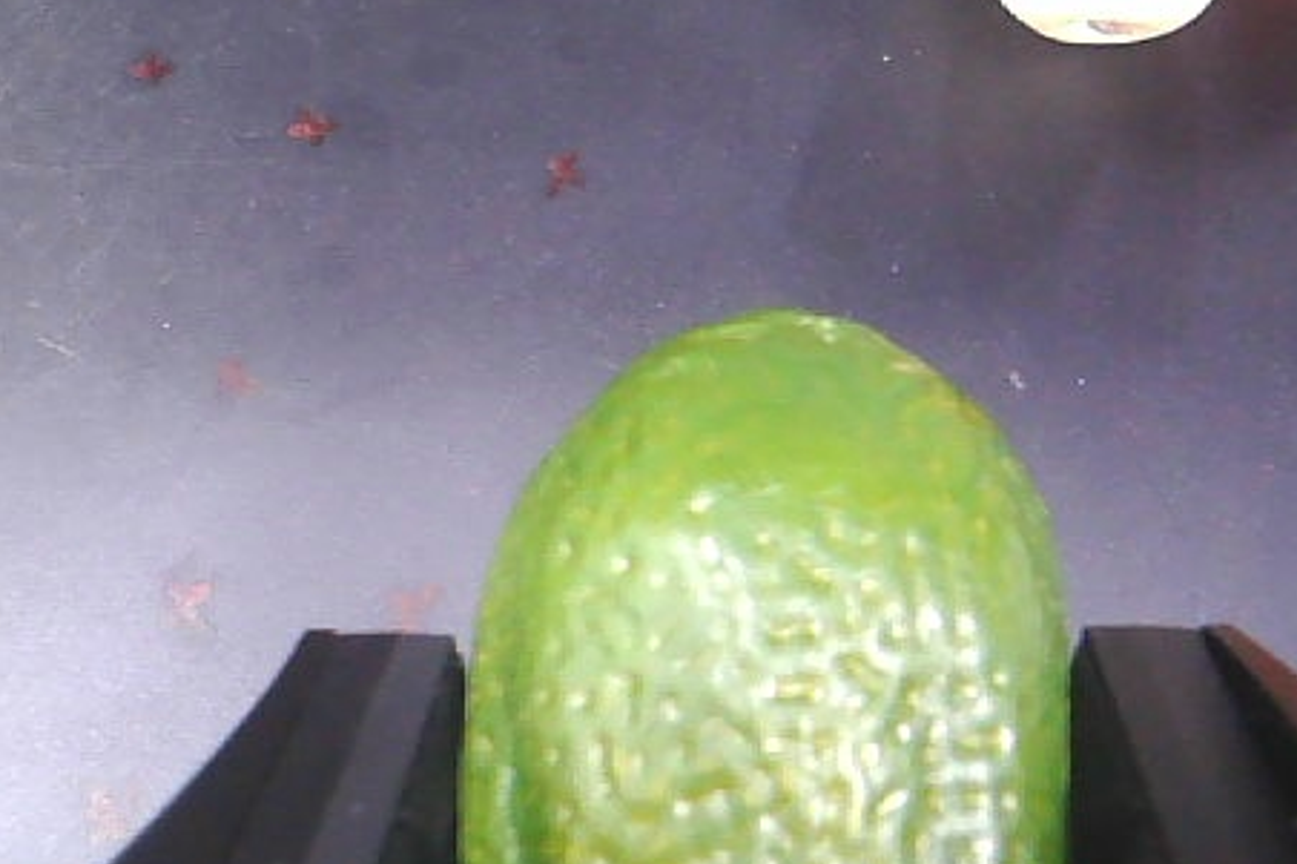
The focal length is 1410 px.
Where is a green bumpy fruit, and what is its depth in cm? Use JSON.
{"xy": [764, 727], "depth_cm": 9.4}
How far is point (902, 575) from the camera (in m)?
0.100
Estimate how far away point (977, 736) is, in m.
0.097
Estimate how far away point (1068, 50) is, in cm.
45.4
